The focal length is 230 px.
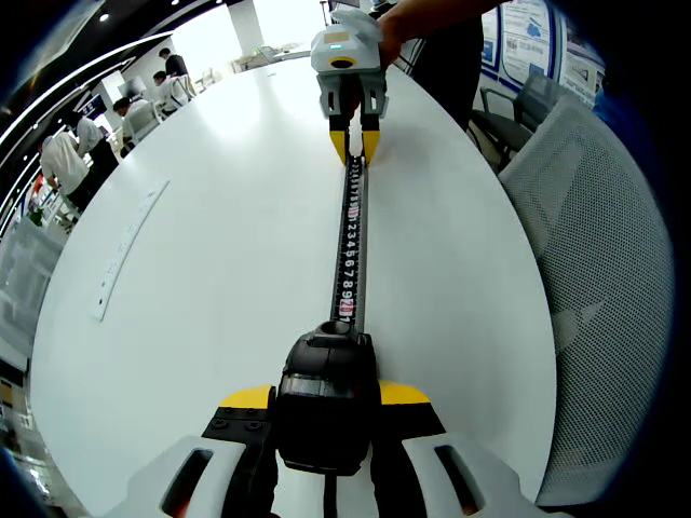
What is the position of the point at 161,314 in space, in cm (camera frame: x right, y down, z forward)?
(-19.9, 4.8, 20.8)

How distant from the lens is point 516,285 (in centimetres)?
16.9

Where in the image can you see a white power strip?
(127, 248)

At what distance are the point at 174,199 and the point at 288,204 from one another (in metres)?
0.244

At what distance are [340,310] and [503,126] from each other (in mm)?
734

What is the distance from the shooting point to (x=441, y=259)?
0.638ft

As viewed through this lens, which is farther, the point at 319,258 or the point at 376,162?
the point at 376,162

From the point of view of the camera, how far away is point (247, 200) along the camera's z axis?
272 mm

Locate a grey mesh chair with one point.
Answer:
(604, 282)

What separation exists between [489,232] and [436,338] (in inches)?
5.24

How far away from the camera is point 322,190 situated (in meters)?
0.258

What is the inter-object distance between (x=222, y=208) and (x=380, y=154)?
0.227 metres

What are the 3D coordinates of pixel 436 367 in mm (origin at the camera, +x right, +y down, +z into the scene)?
(79, 72, 152)

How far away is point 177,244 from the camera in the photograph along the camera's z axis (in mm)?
258

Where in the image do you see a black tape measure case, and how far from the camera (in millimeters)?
(327, 398), 76 millimeters

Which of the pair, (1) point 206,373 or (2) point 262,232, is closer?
(1) point 206,373

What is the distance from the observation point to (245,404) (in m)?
0.081

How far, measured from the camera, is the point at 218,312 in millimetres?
200

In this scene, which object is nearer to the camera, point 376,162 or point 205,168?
point 376,162

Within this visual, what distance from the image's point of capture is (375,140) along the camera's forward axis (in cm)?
24.8
